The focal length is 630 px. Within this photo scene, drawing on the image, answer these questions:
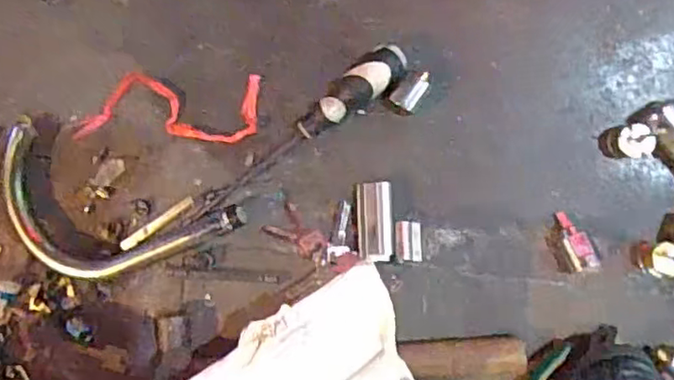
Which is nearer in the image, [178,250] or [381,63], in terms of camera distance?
[381,63]

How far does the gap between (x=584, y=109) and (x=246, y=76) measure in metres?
0.310

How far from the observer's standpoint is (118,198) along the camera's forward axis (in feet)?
2.114

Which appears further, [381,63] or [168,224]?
[168,224]

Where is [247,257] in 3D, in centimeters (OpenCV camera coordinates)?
(-8.6, 6.5, 60.4)

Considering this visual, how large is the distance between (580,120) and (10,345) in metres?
0.622

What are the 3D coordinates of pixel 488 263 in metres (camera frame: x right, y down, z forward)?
(0.137, 0.067, 0.570)

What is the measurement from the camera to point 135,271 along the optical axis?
62.7cm

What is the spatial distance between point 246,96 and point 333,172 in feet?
0.360

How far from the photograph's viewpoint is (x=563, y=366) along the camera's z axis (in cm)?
54.5

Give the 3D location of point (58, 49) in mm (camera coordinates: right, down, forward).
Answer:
(-287, -145, 649)

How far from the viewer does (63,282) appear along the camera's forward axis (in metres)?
0.657

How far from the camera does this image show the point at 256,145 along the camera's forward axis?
0.600m

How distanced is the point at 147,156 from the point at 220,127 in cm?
8.7

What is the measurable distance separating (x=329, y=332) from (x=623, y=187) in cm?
28.6

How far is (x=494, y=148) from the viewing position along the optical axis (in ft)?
1.874

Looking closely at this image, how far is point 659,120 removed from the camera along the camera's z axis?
0.526 m

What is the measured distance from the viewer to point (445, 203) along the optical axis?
57.7cm

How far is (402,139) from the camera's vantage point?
58.1cm

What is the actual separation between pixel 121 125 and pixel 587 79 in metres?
0.446

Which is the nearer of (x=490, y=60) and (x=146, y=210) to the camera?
(x=490, y=60)
